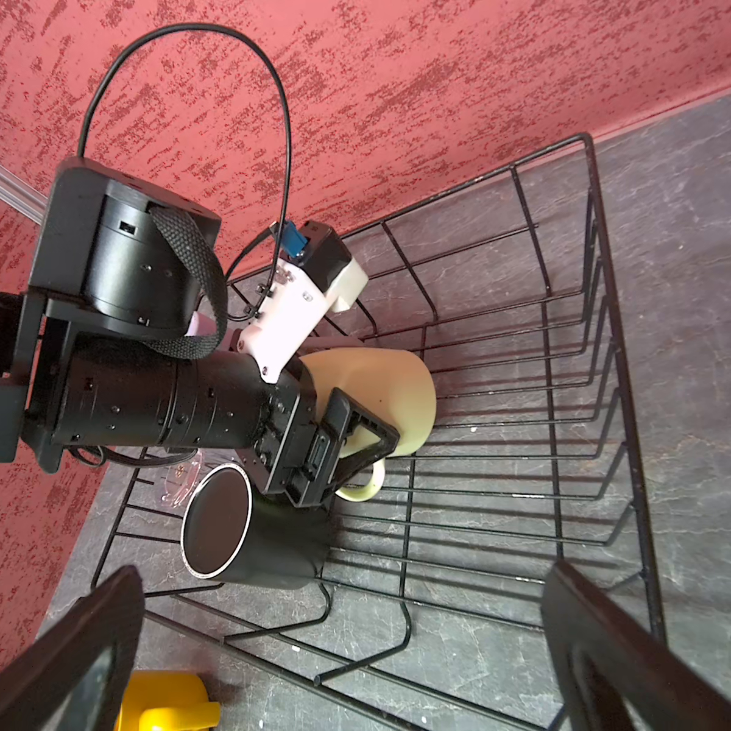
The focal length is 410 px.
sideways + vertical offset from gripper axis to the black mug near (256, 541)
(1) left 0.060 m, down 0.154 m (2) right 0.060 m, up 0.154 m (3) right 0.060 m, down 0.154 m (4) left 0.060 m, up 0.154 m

1

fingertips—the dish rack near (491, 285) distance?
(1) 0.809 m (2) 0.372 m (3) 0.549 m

2

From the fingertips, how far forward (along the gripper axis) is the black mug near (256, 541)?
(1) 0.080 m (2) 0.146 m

2

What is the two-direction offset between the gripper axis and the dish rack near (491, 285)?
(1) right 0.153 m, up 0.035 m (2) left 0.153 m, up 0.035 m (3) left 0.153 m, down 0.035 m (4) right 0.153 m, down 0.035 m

4

